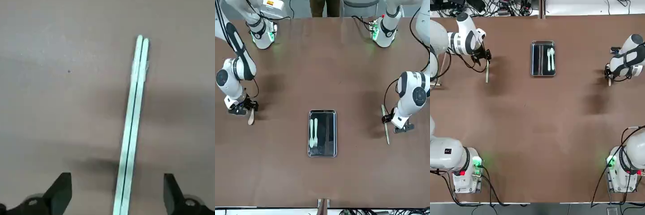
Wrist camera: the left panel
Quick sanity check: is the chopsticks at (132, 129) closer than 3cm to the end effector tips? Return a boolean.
False
